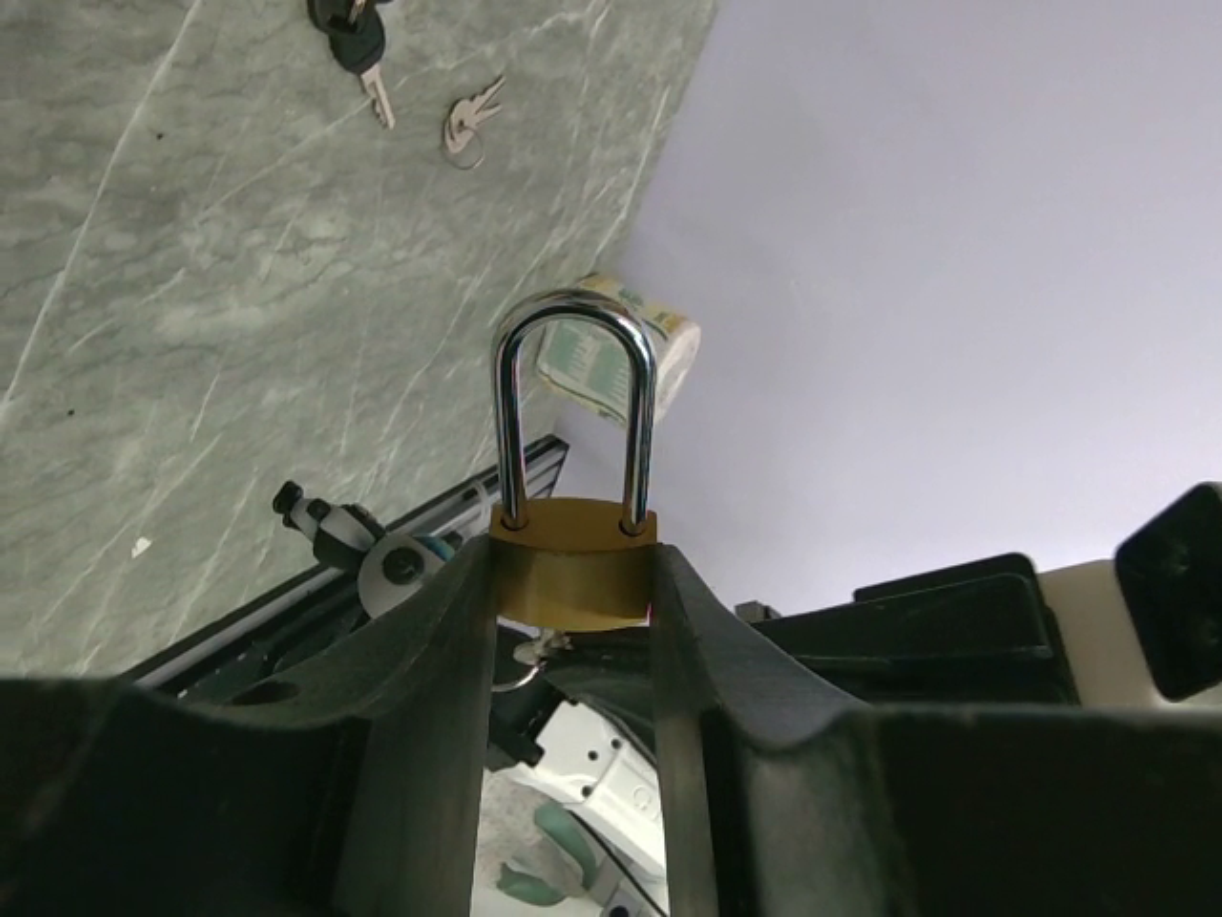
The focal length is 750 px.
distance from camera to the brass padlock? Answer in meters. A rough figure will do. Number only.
0.13
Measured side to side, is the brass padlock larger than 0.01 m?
yes
